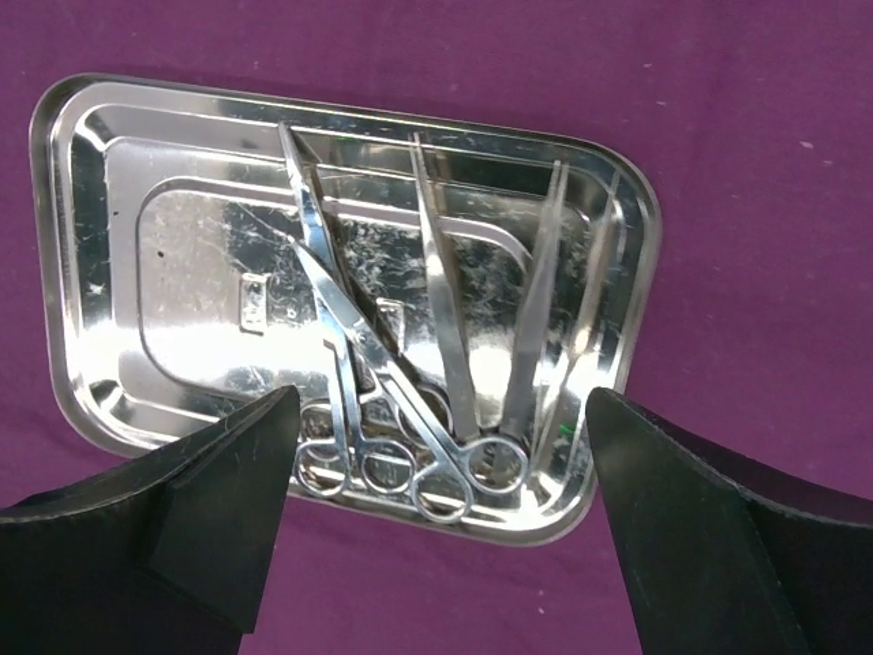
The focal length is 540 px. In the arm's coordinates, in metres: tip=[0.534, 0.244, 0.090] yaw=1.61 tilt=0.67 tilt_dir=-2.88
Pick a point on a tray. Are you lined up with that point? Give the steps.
Tray: pixel (180, 313)
Going straight down, the gripper lands at: (473, 343)
Offset right in the image ≈ -0.130 m
Offset up in the image ≈ 0.008 m
Image right, in the arm's axes = (cos(yaw), sin(yaw)) = (cos(1.61), sin(1.61)) = (-0.039, 0.999)
Image up, in the arm's axes = (-sin(yaw), cos(yaw)) = (-0.999, -0.039)
Move = offset right · image right + offset up · image up = -0.130 · (-0.039, 0.999) + 0.008 · (-0.999, -0.039) = (-0.003, -0.130) m
Goal = tip + move = (0.534, 0.244) + (-0.003, -0.130) = (0.531, 0.114) m
Length of the move = √((-0.003)² + (-0.130)²) = 0.130 m
Lined up (within 0.02 m)? 0.130 ≥ 0.02, so no
